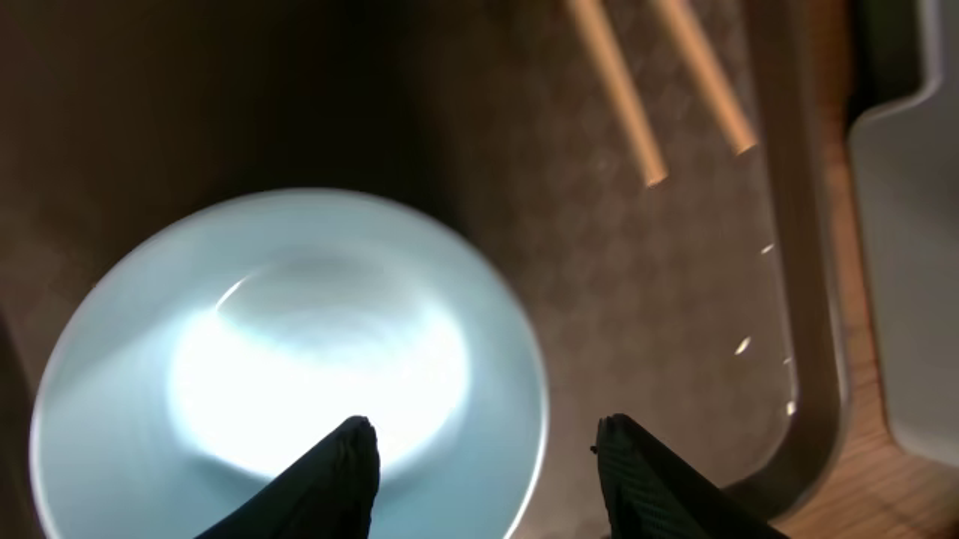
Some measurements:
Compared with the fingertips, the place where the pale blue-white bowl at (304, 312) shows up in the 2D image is higher.
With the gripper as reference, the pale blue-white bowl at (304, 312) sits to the left.
